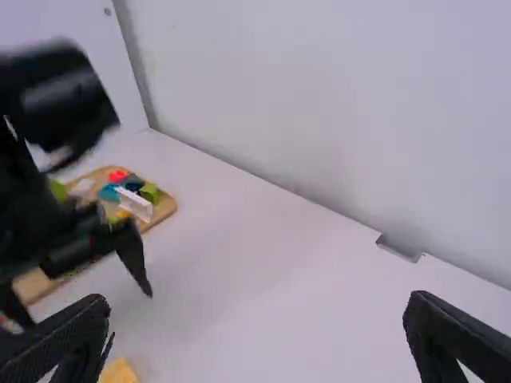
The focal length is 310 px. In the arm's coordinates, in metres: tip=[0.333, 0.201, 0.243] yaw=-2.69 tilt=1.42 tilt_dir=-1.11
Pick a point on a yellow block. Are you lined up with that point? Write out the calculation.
Yellow block: pixel (117, 371)
Spot straight below the gripper: below the picture
Error right in the picture ≈ -0.176 m
Error up in the picture ≈ 0.114 m
Picture right, in the arm's axes = (cos(yaw), sin(yaw)) = (cos(-2.69), sin(-2.69)) = (-0.900, -0.436)
Picture up, in the arm's axes = (-sin(yaw), cos(yaw)) = (0.436, -0.900)
Move = error right × picture right + error up × picture up = -0.176 × (-0.900, -0.436) + 0.114 × (0.436, -0.900) = (0.208, -0.026) m
New position = tip + move = (0.333, 0.201) + (0.208, -0.026) = (0.541, 0.175) m
Length of the move = √(0.208² + (-0.026)²) = 0.210 m
Lined up (within 0.02 m)? 0.210 ≥ 0.02, so no
